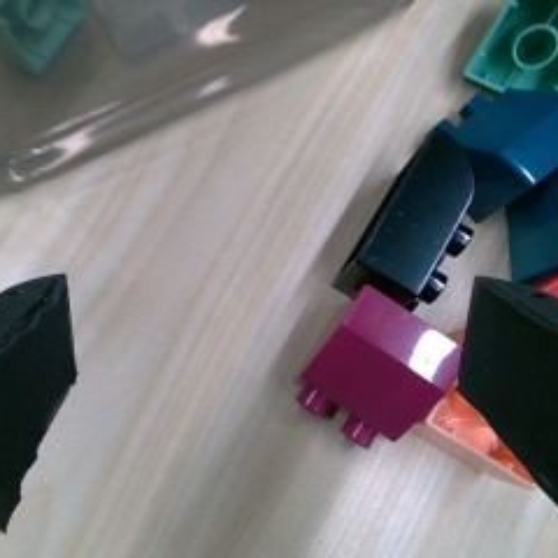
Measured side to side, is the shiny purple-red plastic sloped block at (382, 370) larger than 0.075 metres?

no

